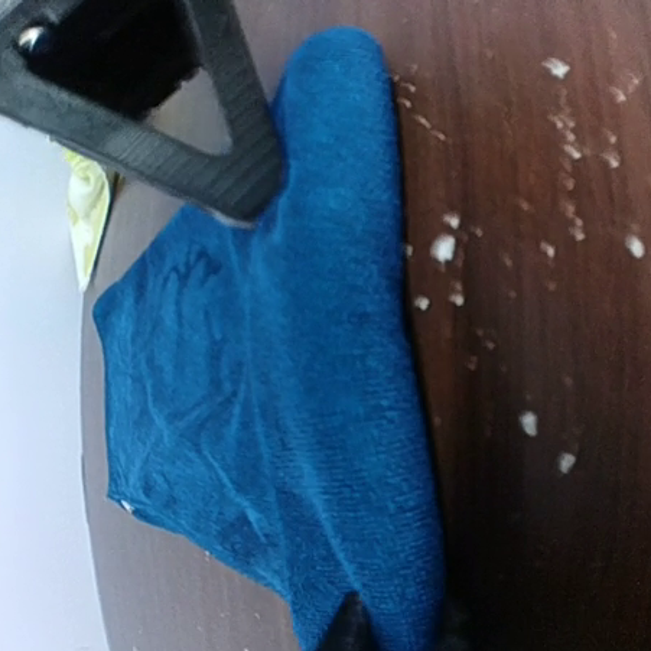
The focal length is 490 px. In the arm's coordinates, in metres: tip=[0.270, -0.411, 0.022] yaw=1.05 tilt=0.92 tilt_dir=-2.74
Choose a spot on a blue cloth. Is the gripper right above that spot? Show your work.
Blue cloth: at (267, 439)
Going straight down, the gripper lands at: (433, 600)
Offset right in the image ≈ -0.032 m
Offset up in the image ≈ 0.036 m
Image right, in the arm's axes = (cos(yaw), sin(yaw)) = (cos(1.05), sin(1.05)) = (0.498, 0.867)
Image up, in the arm's axes = (-sin(yaw), cos(yaw)) = (-0.867, 0.498)
Move = offset right * image right + offset up * image up = -0.032 * (0.498, 0.867) + 0.036 * (-0.867, 0.498) = (-0.047, -0.010) m
Target = tip + move = (0.270, -0.411) + (-0.047, -0.010) = (0.223, -0.421) m
Distance to move = sqrt((-0.047)^2 + (-0.010)^2) = 0.048 m
Lined up (within 0.02 m)? 0.048 >= 0.02, so no
